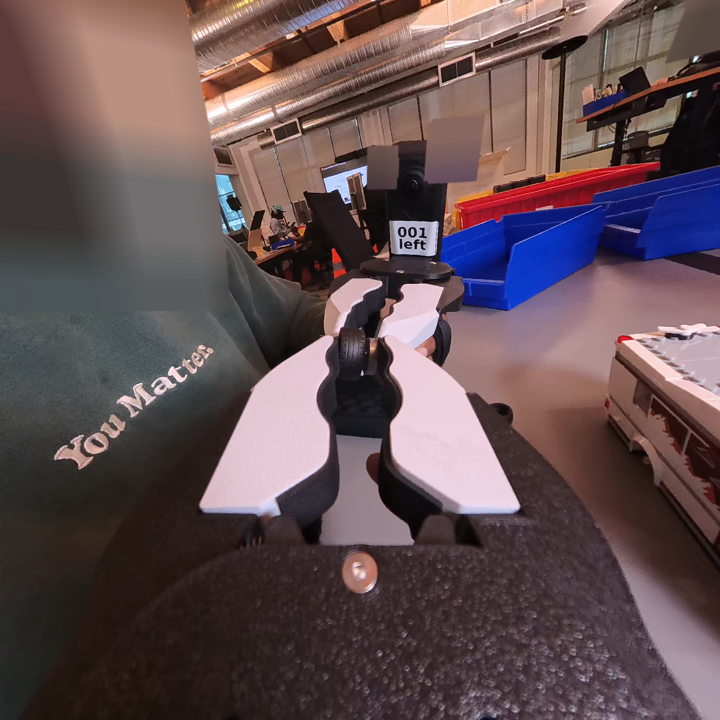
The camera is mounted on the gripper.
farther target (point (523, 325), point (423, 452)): point (523, 325)
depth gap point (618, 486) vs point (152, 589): 14.8 cm
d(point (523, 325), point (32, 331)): 48.2 cm
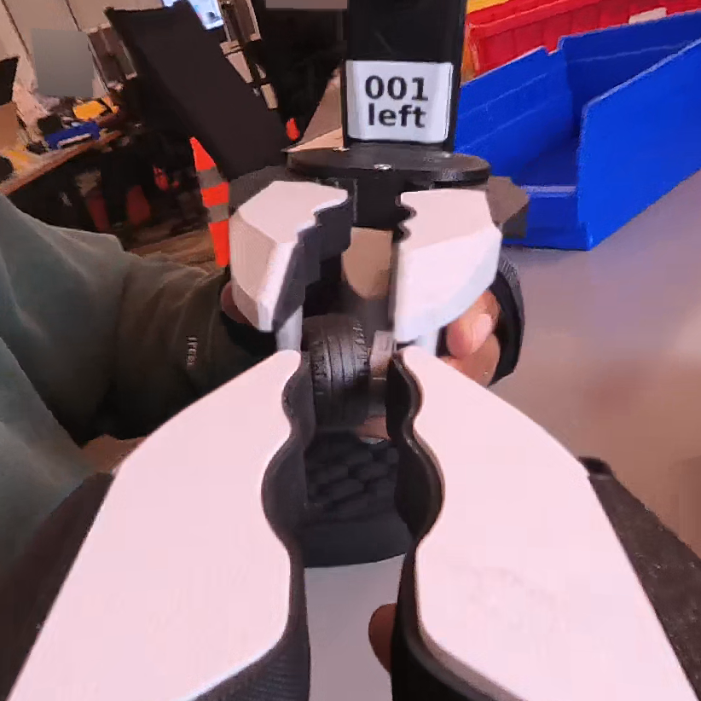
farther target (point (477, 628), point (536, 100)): point (536, 100)
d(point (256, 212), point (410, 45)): 10.4 cm
